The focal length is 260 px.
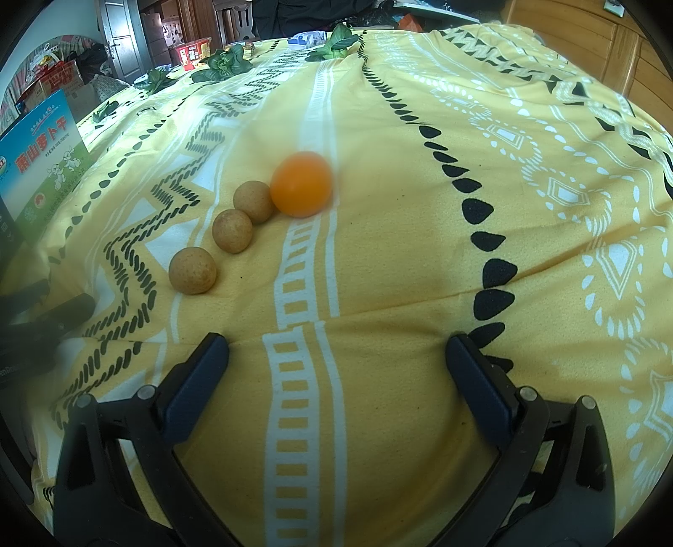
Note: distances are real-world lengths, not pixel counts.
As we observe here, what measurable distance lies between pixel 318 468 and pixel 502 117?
13.27 inches

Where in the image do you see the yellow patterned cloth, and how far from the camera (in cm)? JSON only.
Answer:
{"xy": [421, 253], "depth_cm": 10.3}

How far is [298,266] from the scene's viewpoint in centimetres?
10.9

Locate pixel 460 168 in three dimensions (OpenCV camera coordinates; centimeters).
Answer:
(7.7, -6.0, 13.3)

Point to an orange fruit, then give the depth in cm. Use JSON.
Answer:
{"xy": [301, 184], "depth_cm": 12.3}

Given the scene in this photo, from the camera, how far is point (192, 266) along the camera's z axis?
0.357 ft

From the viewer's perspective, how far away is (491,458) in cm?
6.0

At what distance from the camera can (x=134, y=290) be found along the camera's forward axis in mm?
108

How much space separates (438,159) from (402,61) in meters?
0.443

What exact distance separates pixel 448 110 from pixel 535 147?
0.099 metres

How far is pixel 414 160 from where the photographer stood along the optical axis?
5.53 inches

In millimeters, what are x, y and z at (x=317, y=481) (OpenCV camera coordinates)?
(-5, 73, 65)

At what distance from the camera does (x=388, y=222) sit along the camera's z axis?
113mm

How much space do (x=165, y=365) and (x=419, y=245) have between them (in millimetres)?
121

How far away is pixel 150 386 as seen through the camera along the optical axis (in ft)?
0.208

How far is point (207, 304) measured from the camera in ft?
0.345

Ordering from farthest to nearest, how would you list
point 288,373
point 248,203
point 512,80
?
point 512,80 → point 248,203 → point 288,373

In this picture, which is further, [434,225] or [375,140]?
[375,140]
